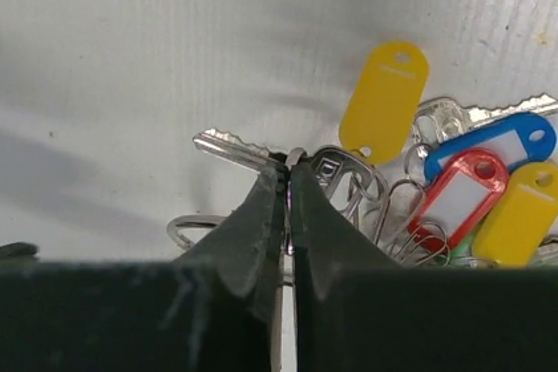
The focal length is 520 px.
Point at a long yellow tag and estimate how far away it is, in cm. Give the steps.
Pixel: (391, 85)
Edges: (364, 156), (408, 42)
Size in the image = √((408 - 364)² + (156 - 42)²) = 122 px
True size ≈ 4.3 cm
Depth = focal length × true size / size in the image = 520 × 4.3 / 122 = 18.3 cm
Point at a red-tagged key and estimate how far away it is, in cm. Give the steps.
Pixel: (470, 185)
Edges: (420, 245), (493, 156)
Size in the image = √((493 - 420)² + (245 - 156)²) = 115 px
True size ≈ 4.6 cm
Depth = focal length × true size / size in the image = 520 × 4.6 / 115 = 20.8 cm
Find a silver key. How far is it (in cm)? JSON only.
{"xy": [556, 249], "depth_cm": 20.1}
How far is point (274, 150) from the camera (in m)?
0.215
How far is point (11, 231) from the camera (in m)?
0.267
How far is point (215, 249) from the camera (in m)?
0.084
